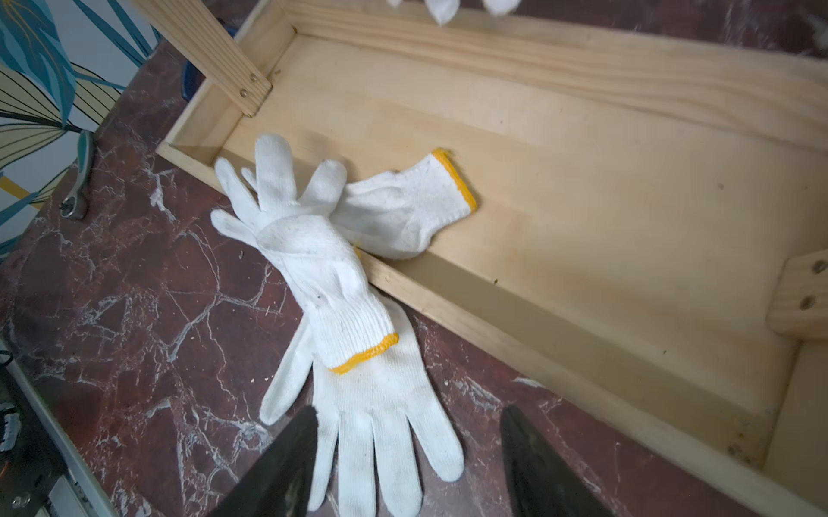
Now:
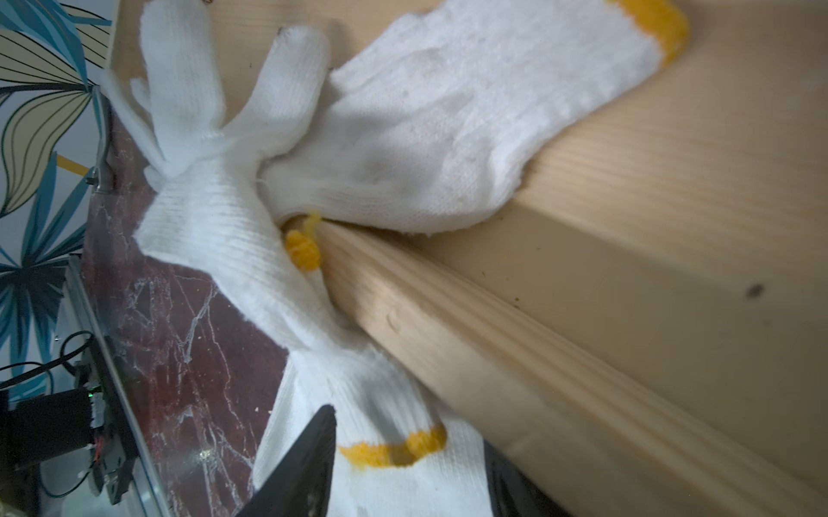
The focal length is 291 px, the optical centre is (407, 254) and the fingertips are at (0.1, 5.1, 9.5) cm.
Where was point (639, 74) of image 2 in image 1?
[465, 214]
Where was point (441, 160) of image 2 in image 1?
[401, 230]
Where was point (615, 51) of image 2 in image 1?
[459, 205]
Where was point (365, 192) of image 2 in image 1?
[369, 238]
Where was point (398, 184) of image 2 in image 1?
[382, 237]
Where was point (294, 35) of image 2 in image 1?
[330, 164]
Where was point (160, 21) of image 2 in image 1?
[268, 146]
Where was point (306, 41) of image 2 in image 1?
[336, 168]
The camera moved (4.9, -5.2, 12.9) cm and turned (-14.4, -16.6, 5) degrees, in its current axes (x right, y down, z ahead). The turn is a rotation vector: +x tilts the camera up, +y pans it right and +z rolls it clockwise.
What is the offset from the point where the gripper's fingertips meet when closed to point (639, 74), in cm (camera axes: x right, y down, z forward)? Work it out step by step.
Match in image 1: (465, 214)
Lens distortion: small
Without the rotation = (465, 214) rotated by (14.4, 16.6, -5) degrees = (562, 115)
Parallax in x = 562 - 639 = -77 px
Pixels from centre = 562 - 407 = 155 px
Depth = (focal length · move right - pixels from centre · move ahead) / parallax = (291 · 4.9 - 155 · 12.9) / (-77) = (1425.9 - 1999.5) / (-77) = -573.6 / (-77) = 7.4 cm
Right of the camera ≈ 5.9 cm
Down from the camera ≈ -4.3 cm
Offset = (right, down, depth) - fingertips = (5.9, -4.3, 7.4) - (0.1, 5.1, 9.5) = (5.8, -9.4, -2.1) cm
Would the fingertips close on that exact spot? no
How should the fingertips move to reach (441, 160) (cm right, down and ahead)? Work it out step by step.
Match in image 1: (401, 230)
Lens distortion: small
Without the rotation = (401, 230) rotated by (14.4, 16.6, -5) degrees = (484, 147)
Parallax in x = 484 - 441 = 43 px
Pixels from centre = 484 - 407 = 77 px
Depth = (focal length · move right - pixels from centre · move ahead) / parallax = (291 · 4.9 - 77 · 12.9) / 43 = (1425.9 - 993.3) / 43 = 432.6 / 43 = 10.1 cm
Right of the camera ≈ 1.2 cm
Down from the camera ≈ -3.1 cm
Offset = (right, down, depth) - fingertips = (1.2, -3.1, 10.1) - (0.1, 5.1, 9.5) = (1.1, -8.2, 0.6) cm
Would the fingertips close on that exact spot? no
